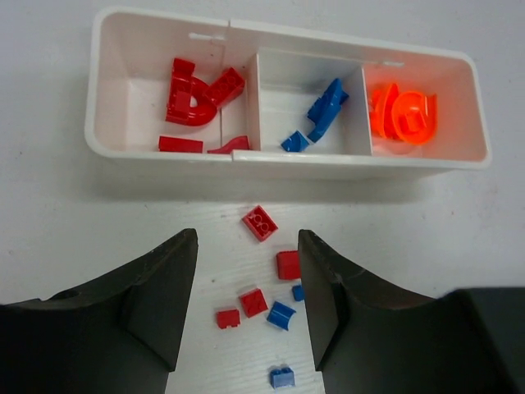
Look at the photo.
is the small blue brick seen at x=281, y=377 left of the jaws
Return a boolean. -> false
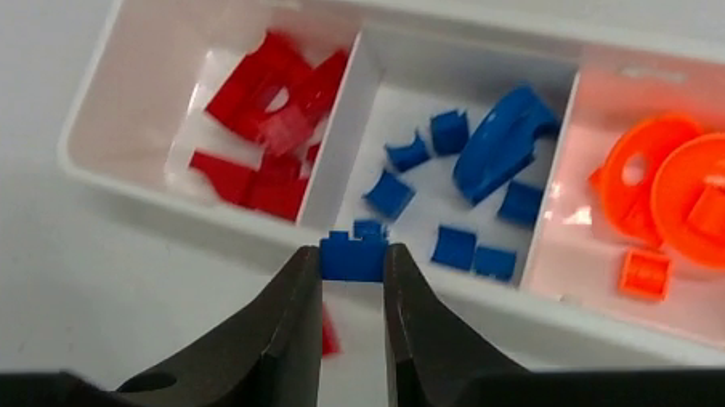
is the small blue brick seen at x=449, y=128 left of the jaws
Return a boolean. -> false
